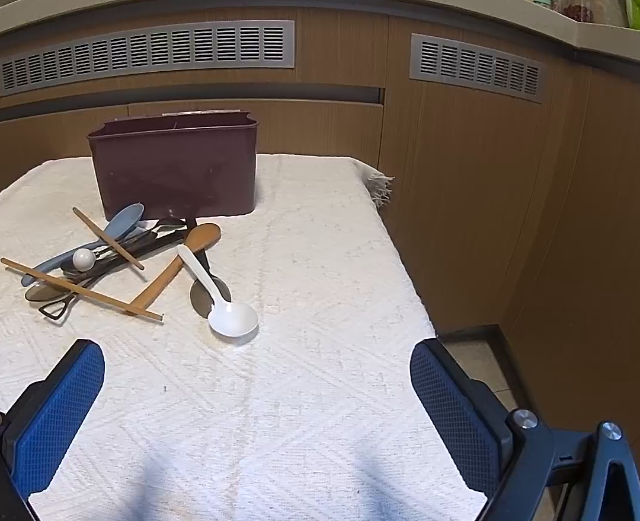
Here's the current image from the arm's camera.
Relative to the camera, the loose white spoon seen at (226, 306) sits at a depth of twenty-seven centimetres.
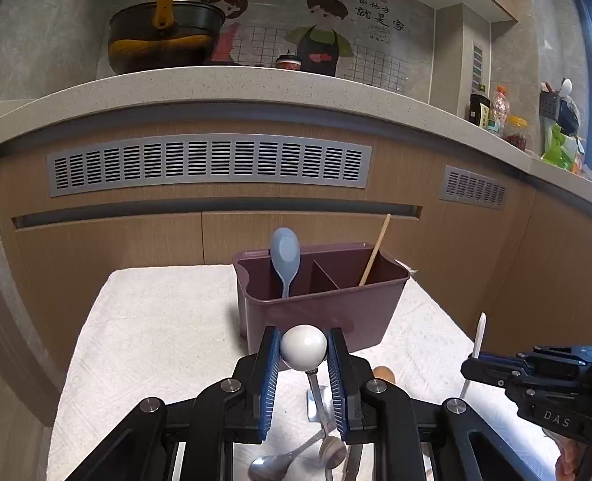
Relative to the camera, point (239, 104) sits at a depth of thirty-seven centimetres.
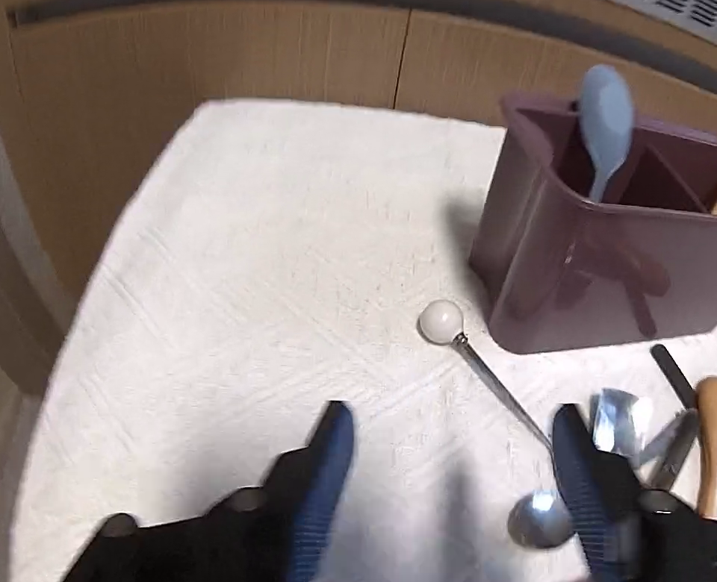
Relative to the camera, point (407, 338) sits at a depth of twenty-four centimetres.
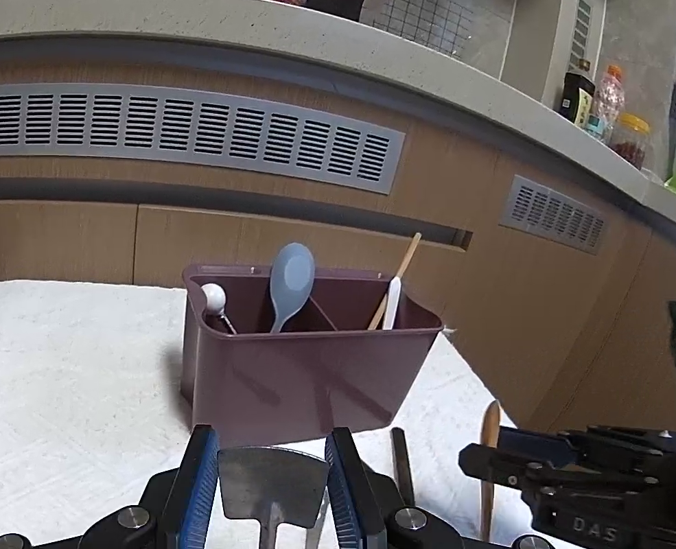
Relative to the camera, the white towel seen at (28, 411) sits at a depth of twenty-four centimetres.
